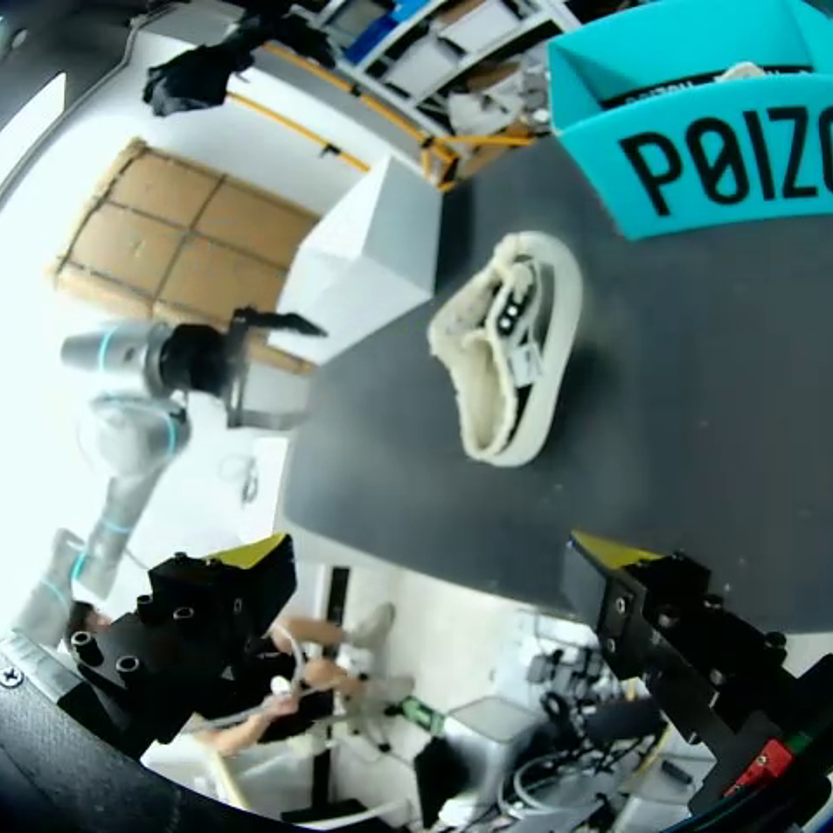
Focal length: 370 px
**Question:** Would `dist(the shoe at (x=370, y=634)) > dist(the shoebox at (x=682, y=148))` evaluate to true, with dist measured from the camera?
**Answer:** yes

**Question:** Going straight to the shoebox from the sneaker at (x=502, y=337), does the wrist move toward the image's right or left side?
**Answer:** right

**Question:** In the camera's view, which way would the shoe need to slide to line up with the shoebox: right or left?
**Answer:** right

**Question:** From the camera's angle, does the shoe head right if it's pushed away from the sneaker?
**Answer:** no

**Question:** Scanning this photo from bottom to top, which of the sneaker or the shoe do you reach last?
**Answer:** the sneaker

